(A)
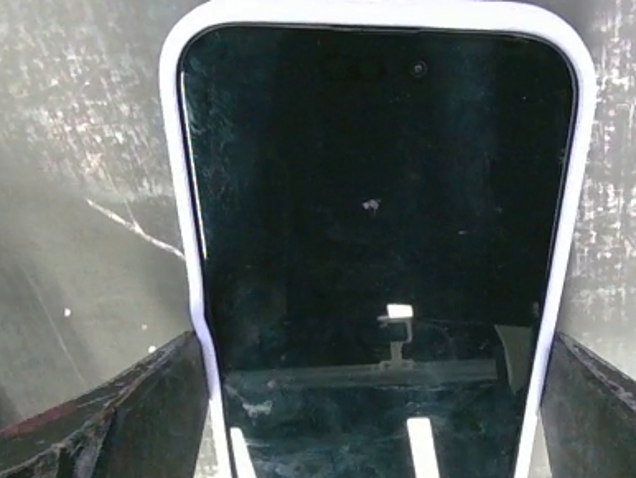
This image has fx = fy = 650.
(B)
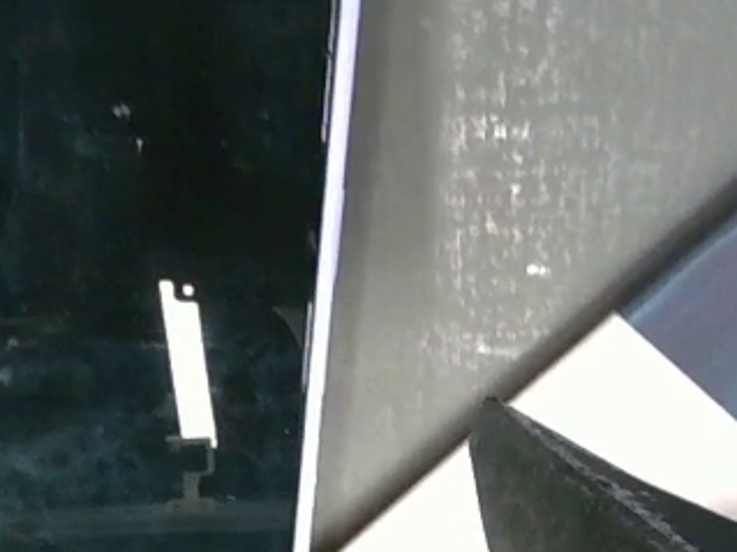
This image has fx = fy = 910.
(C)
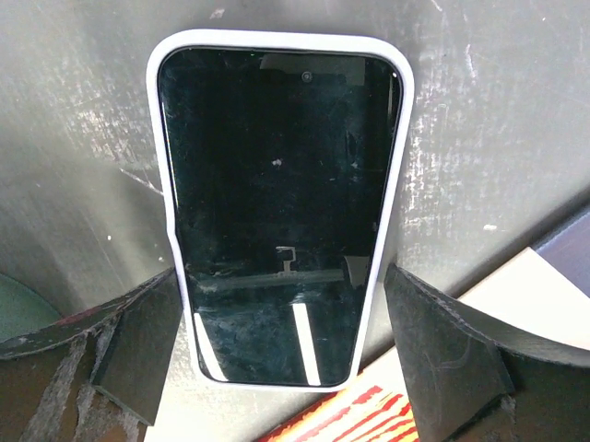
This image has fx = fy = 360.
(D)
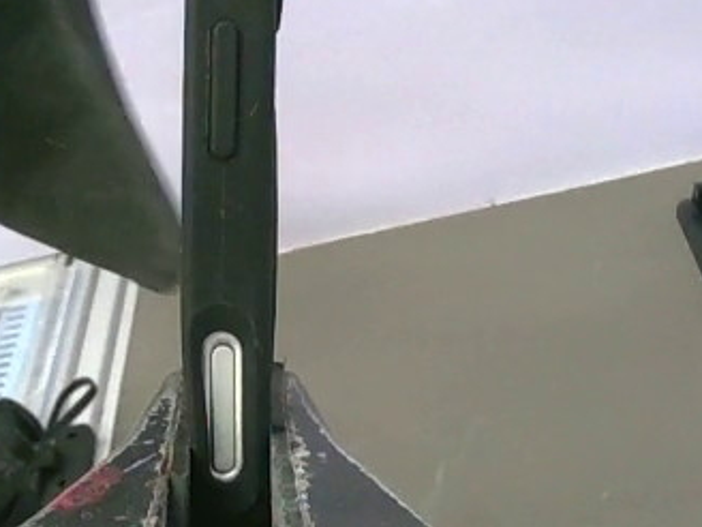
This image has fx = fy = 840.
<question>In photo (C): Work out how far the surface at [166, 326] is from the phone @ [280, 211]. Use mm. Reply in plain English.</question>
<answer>Straight line: 54 millimetres.</answer>
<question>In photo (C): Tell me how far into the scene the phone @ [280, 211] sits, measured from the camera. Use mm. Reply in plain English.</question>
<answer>124 millimetres.</answer>
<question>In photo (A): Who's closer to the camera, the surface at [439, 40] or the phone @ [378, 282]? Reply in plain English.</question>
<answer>The surface at [439, 40] is closer to the camera.</answer>
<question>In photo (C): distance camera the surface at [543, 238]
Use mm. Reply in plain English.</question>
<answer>Maybe 137 millimetres.</answer>
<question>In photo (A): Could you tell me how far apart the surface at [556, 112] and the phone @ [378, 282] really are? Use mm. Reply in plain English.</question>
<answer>Around 47 millimetres.</answer>
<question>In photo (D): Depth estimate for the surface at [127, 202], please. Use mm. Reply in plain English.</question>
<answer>It's about 184 millimetres away.</answer>
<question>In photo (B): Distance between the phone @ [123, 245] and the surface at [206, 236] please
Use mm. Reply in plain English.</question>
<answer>That's roughly 15 millimetres.</answer>
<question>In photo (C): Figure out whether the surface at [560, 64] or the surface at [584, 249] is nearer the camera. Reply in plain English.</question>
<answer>The surface at [560, 64] is closest.</answer>
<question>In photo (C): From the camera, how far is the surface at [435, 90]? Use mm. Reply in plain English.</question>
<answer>The depth is 110 millimetres.</answer>
